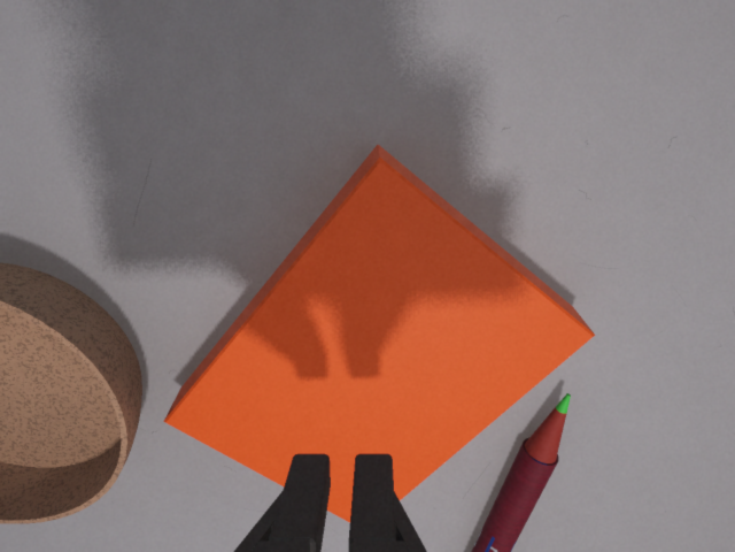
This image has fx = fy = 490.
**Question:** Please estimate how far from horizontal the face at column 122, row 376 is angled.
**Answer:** 82 deg

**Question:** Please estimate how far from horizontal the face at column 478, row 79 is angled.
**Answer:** 0 deg

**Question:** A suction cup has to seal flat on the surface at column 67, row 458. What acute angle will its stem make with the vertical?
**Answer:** 0 deg

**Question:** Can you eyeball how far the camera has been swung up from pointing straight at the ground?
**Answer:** 26 deg

